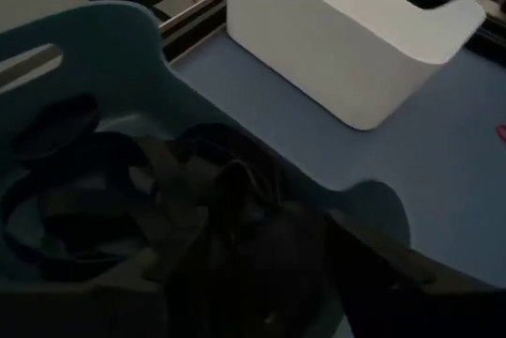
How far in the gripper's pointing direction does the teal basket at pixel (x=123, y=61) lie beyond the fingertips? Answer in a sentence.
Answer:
Along where the gripper points, the separation between its tips and the teal basket at pixel (x=123, y=61) is 0.104m.
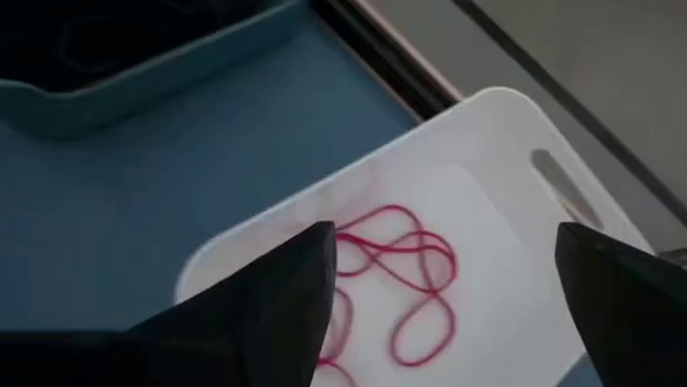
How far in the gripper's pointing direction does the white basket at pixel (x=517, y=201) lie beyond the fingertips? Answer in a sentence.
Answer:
Along where the gripper points, the separation between its tips and the white basket at pixel (x=517, y=201) is 0.159m.
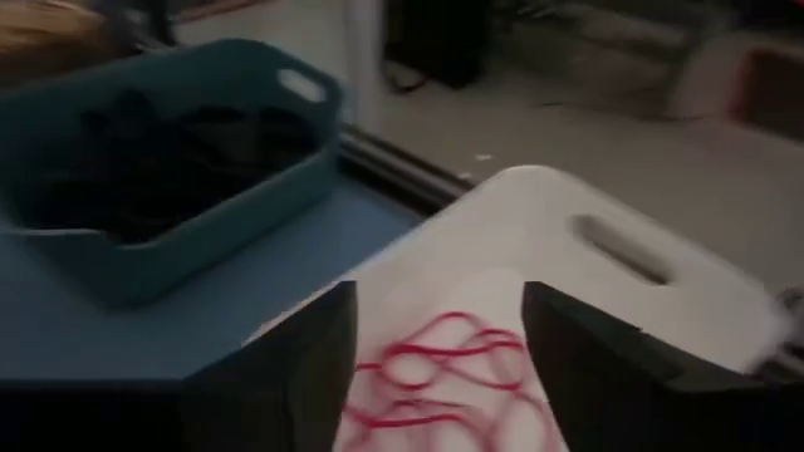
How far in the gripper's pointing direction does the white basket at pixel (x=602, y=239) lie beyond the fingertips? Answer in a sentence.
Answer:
Along where the gripper points, the separation between its tips and the white basket at pixel (x=602, y=239) is 0.112m.
